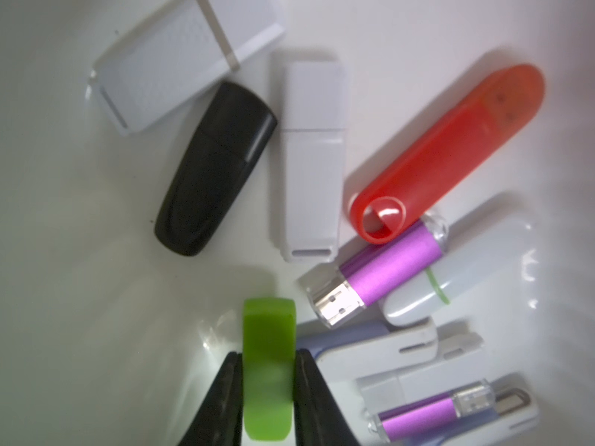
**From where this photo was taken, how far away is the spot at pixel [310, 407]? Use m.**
approx. 0.067 m

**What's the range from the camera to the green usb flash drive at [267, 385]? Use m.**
approx. 0.086 m

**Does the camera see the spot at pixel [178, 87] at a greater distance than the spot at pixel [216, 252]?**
nope

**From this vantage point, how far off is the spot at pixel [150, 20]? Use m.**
approx. 0.065 m

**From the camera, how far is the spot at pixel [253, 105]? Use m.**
approx. 0.068 m

